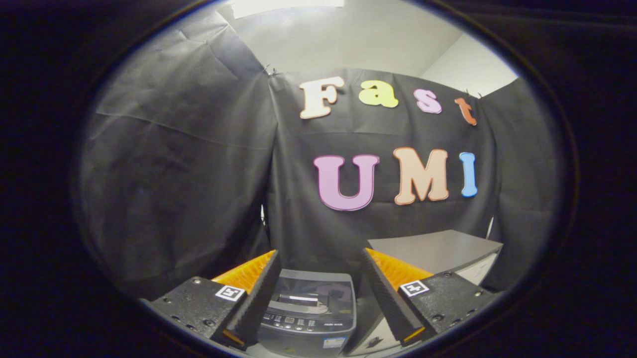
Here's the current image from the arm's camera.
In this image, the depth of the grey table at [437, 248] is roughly 0.347 m.
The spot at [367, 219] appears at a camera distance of 0.744 m.
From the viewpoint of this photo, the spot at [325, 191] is 0.775 m away.
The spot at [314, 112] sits 0.762 m from the camera.
